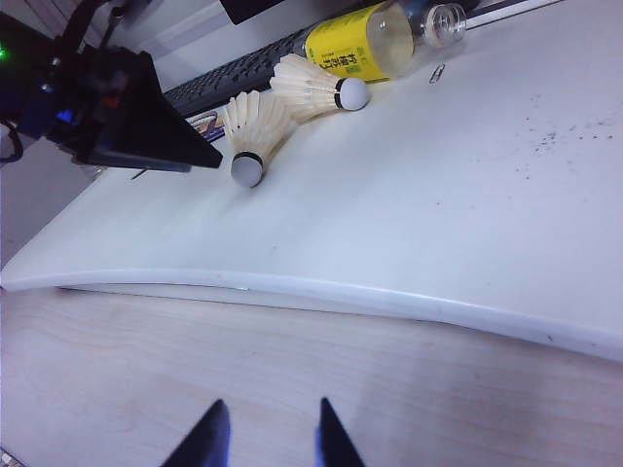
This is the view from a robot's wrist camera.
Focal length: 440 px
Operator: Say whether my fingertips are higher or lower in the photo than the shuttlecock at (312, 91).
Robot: lower
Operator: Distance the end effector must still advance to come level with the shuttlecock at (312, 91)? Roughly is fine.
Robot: 34cm
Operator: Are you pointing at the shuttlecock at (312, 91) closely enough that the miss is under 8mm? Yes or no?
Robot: no
